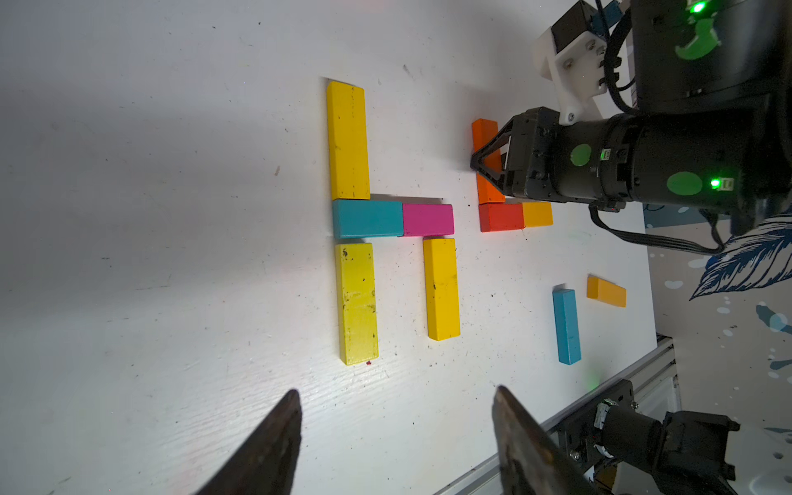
Projected onto the approach axis, the distance from the fingertips to the orange block at (485, 128) comes to 268 millimeters.
Projected onto the approach axis, the distance from the fingertips to the red block at (499, 215) comes to 228 millimeters.
With respect to the gripper tips, the lateral displacement of the red block at (499, 215) is 117 millimeters to the right.
To face the orange block at (485, 128) head-on, the hand should translate 101 millimeters to the right and 56 millimeters up.
